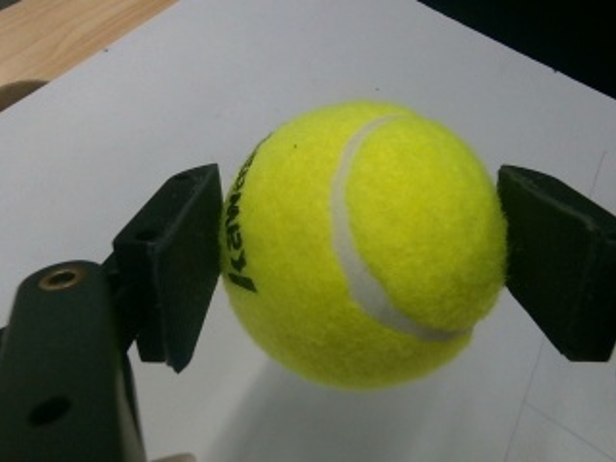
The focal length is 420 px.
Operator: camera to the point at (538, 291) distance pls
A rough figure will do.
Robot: 9 centimeters.
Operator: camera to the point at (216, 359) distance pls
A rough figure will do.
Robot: 18 centimeters.
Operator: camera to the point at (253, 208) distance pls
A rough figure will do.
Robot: 9 centimeters.
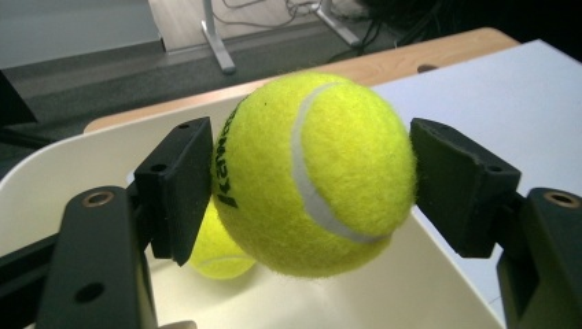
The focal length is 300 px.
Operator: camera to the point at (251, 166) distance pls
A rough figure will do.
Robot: 9 centimeters.
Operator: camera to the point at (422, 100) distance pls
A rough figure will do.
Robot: 44 centimeters.
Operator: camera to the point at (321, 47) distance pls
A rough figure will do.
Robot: 181 centimeters.
